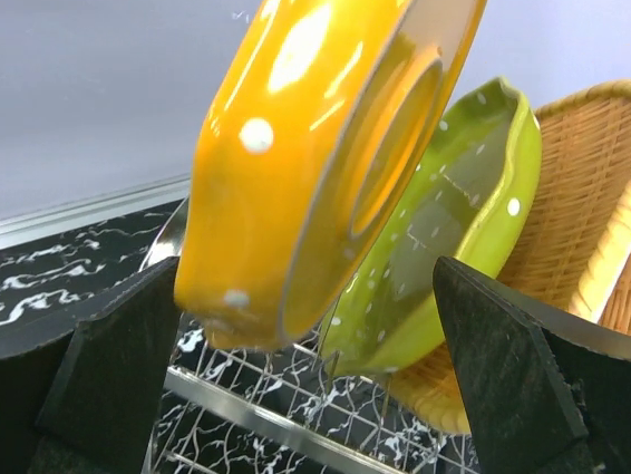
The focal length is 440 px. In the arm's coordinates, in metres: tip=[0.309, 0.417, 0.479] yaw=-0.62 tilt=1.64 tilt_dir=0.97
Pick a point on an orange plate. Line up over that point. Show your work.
Orange plate: pixel (329, 103)
Going straight down, the gripper lands at: (307, 267)
Error right in the image ≈ -0.015 m (measured in the arm's xy plane; from this camera angle, the point appears right of the landing spot)
Error up in the image ≈ -0.012 m (measured in the arm's xy plane; from this camera angle, the point appears above the landing spot)
Image right, in the arm's axes = (cos(yaw), sin(yaw)) = (cos(-0.62), sin(-0.62)) = (0.814, -0.581)
Image up, in the arm's axes = (-sin(yaw), cos(yaw)) = (0.581, 0.814)
Move = error right × image right + error up × image up = -0.015 × (0.814, -0.581) + (-0.012) × (0.581, 0.814) = (-0.019, -0.001) m
New position = tip + move = (0.309, 0.417) + (-0.019, -0.001) = (0.290, 0.416) m
Length of the move = √((-0.019)² + (-0.001)²) = 0.019 m
Lined up before the move (within 0.02 m)? 0.019 < 0.02, so yes
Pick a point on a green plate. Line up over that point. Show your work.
Green plate: pixel (463, 206)
Going straight down, the gripper lands at: (307, 267)
Error right in the image ≈ 0.089 m
Error up in the image ≈ 0.071 m
Image right, in the arm's axes = (cos(yaw), sin(yaw)) = (cos(-0.62), sin(-0.62)) = (0.814, -0.581)
Image up, in the arm's axes = (-sin(yaw), cos(yaw)) = (0.581, 0.814)
Move = error right × image right + error up × image up = 0.089 × (0.814, -0.581) + 0.071 × (0.581, 0.814) = (0.114, 0.006) m
New position = tip + move = (0.309, 0.417) + (0.114, 0.006) = (0.423, 0.423) m
Length of the move = √(0.114² + 0.006²) = 0.114 m
Lined up before the move (within 0.02 m)? 0.114 ≥ 0.02, so no
